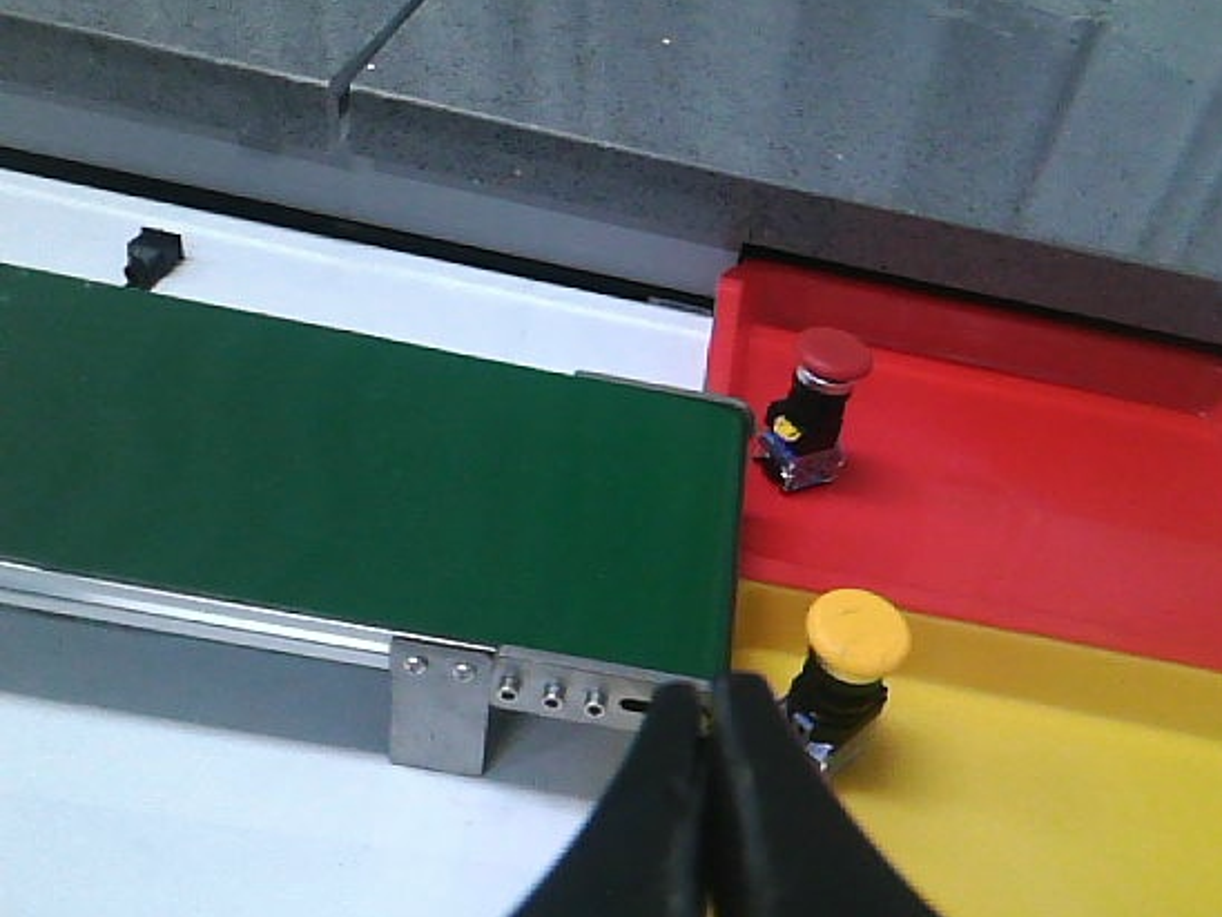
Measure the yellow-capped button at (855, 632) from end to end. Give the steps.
True span ≈ 3.6 cm
Edges: (821, 598), (893, 670)
Span in pixels = √((893 − 821)² + (670 − 598)²) = 102 px
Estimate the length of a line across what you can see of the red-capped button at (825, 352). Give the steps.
True span ≈ 3.4 cm
Edges: (797, 347), (870, 362)
Span in pixels = √((870 − 797)² + (362 − 347)²) = 75 px
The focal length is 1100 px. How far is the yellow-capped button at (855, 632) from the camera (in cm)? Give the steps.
Distance from the camera = focal length × true span ÷ span in pixels = 1100 × 3.6 ÷ 102 = 38.8 cm
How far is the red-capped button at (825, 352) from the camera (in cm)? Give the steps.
Distance from the camera = focal length × true span ÷ span in pixels = 1100 × 3.4 ÷ 75 = 49.9 cm
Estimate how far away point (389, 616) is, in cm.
35.6
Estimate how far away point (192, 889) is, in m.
0.35
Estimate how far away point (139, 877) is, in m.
0.35
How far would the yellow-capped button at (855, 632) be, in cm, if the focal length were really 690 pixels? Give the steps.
Distance from the camera = focal length × true span ÷ span in pixels = 690 × 3.6 ÷ 102 = 24.4 cm
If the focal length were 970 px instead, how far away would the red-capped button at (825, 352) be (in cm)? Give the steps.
Distance from the camera = focal length × true span ÷ span in pixels = 970 × 3.4 ÷ 75 = 44.0 cm
